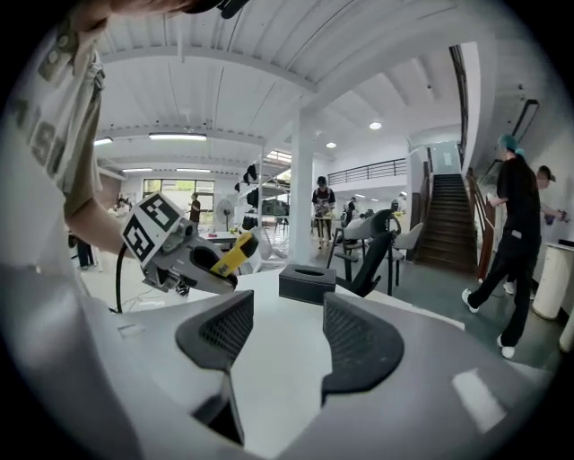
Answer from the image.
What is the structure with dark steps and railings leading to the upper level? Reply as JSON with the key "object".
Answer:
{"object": "staircase"}
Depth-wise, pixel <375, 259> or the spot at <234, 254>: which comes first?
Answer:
the spot at <234, 254>
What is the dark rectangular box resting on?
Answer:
A white table
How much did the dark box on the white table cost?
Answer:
The photo can't show that.
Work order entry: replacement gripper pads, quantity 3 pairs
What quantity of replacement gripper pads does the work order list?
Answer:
3 pairs
